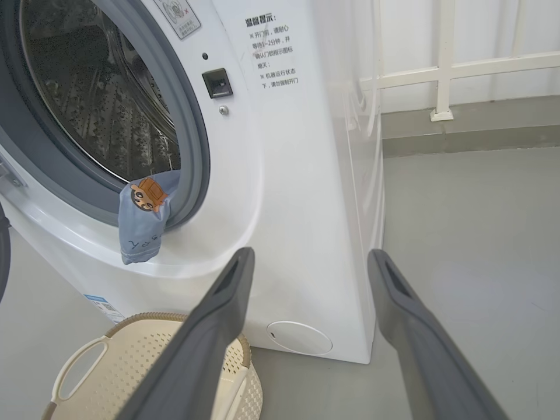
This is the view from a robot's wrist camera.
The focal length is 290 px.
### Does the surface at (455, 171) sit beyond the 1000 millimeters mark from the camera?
nope

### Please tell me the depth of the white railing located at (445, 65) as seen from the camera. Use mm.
~818 millimeters

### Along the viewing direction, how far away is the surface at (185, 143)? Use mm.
~295 millimeters

